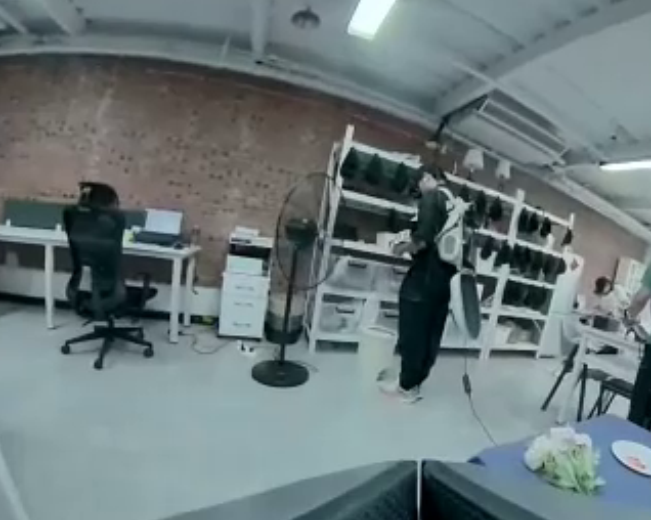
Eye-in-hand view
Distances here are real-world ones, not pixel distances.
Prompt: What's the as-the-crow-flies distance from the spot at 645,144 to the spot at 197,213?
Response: about 499.4 cm

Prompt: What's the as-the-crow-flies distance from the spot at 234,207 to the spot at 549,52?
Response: about 312.9 cm

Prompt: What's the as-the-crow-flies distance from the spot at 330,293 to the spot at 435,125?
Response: about 239.8 cm

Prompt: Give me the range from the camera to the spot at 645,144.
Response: about 231.6 cm

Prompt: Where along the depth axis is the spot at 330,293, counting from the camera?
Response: about 283.1 cm

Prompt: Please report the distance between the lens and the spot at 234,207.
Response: about 332.3 cm

